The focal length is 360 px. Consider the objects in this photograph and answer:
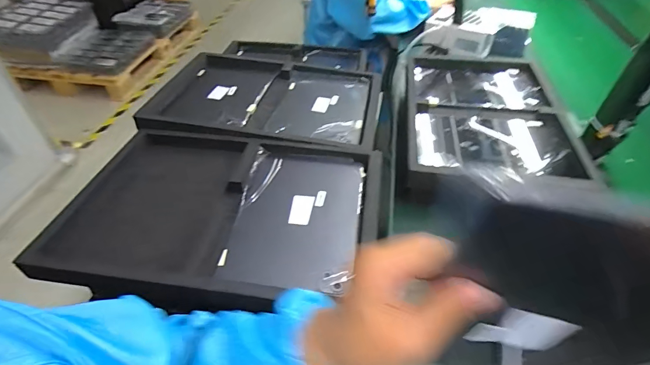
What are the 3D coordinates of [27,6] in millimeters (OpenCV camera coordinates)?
(-1424, -844, 1710)

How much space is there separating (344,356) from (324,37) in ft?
3.71

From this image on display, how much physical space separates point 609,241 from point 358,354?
1.299ft

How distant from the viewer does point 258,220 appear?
492 mm

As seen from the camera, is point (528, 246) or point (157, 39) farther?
point (157, 39)

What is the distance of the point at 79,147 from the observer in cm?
168.5

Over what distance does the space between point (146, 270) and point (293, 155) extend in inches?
10.99

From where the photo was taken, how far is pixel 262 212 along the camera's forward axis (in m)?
0.50

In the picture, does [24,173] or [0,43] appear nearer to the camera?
[24,173]

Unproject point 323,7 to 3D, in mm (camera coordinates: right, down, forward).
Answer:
(-5, -567, 1156)

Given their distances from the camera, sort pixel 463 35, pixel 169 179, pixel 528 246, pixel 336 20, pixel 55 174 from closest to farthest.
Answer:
1. pixel 528 246
2. pixel 169 179
3. pixel 463 35
4. pixel 336 20
5. pixel 55 174

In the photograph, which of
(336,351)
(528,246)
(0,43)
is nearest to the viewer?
(336,351)

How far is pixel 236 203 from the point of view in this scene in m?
0.52

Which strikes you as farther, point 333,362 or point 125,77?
point 125,77

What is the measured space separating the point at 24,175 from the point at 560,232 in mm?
1658

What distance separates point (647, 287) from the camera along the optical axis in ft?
1.40

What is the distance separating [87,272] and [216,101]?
40.1 centimetres

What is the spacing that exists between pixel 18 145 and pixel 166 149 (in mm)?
1061

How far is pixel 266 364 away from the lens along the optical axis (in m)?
0.28

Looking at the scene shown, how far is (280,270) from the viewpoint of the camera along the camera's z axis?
42.4 centimetres

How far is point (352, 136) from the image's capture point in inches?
25.40

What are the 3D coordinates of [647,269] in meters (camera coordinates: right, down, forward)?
(0.389, 0.104, 0.430)

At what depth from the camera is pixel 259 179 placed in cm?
56.0
